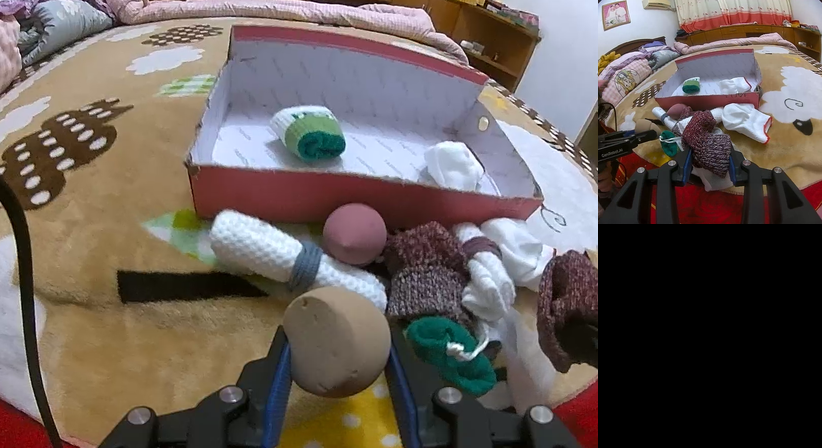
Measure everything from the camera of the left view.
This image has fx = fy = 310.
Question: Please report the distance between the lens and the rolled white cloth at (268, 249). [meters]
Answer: It's 0.159 m away.

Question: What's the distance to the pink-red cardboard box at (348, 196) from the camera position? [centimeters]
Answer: It's 19.6 cm away.

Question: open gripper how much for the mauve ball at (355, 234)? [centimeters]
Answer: The mauve ball at (355, 234): about 3.7 cm.

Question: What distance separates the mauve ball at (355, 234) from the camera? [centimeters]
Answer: 16.9 cm, roughly.

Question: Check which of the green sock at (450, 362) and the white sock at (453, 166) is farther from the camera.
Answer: The white sock sits farther back.

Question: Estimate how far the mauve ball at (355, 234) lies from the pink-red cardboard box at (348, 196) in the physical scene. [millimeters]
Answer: Just about 37 mm.

